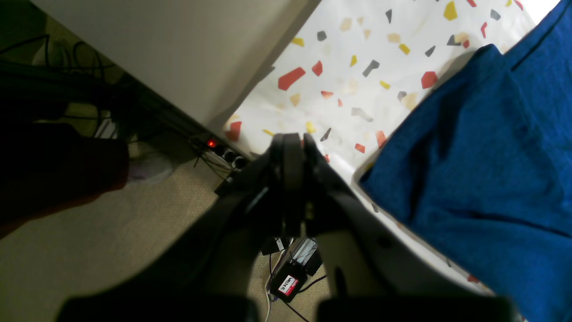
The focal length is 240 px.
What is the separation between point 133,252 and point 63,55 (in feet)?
2.42

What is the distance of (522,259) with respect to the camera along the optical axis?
224mm

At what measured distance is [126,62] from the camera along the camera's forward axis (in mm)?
164

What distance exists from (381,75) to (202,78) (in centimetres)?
13.3

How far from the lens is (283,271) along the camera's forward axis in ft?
3.08

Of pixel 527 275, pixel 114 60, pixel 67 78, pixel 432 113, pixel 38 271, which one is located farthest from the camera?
pixel 38 271

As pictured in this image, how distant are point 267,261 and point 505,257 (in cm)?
91.0

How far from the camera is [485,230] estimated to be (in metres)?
0.21

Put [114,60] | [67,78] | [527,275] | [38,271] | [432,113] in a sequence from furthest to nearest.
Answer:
1. [38,271]
2. [67,78]
3. [527,275]
4. [432,113]
5. [114,60]

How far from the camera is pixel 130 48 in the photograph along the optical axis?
0.16 m

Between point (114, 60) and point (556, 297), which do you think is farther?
point (556, 297)

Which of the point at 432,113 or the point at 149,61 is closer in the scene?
the point at 149,61

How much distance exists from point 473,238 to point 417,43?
0.568 feet

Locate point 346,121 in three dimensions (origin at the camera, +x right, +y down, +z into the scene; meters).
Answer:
(0.044, -0.033, 0.188)

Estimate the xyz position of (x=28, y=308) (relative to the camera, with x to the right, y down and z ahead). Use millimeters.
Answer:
(-1051, 584, 945)

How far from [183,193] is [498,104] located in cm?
95.4

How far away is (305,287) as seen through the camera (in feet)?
3.43

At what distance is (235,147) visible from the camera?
0.17 meters

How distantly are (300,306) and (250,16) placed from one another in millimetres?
1149

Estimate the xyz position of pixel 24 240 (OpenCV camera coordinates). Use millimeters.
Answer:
(-1017, 294, 907)

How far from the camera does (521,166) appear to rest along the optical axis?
0.21 meters

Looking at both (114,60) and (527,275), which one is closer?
(114,60)

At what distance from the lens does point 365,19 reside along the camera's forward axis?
17.3 centimetres
